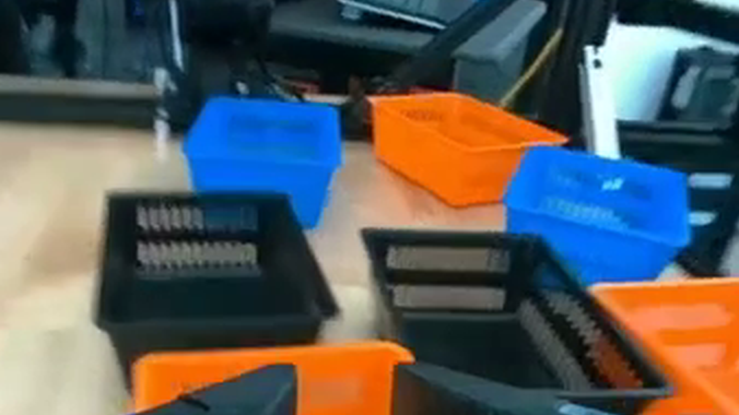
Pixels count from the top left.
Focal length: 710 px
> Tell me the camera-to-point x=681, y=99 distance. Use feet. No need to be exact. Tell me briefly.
I'd say 12 feet.
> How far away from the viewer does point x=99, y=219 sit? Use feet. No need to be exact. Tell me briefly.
Estimated at 2 feet.
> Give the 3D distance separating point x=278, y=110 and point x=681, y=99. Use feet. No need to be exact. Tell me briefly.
They're about 11 feet apart.
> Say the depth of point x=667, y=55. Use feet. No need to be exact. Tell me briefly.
I'd say 12 feet.
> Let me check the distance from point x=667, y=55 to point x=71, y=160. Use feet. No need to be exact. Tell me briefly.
I'd say 12 feet.
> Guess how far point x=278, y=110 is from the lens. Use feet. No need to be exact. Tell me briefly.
2 feet or so.
